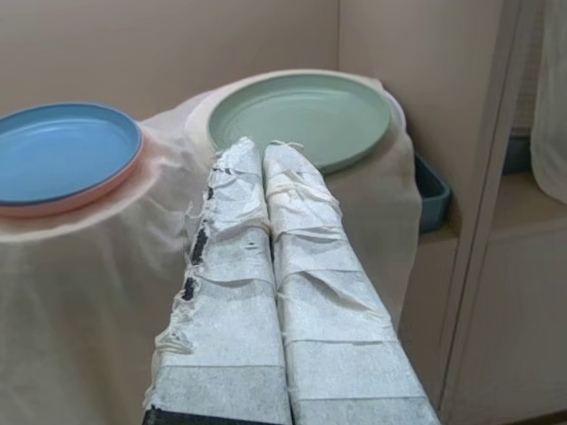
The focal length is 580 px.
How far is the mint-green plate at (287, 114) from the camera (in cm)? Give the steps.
Real span ≈ 19.5 cm
Endpoints: (222, 100), (382, 135)
Apparent span = sqrt((382 - 222)^2 + (135 - 100)^2) = 164 px
Depth = focal length * real span / apparent span = 580 * 19.5 / 164 = 69.0 cm
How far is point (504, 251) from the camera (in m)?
0.61
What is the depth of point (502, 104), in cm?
51.2
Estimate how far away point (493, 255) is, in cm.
61.2
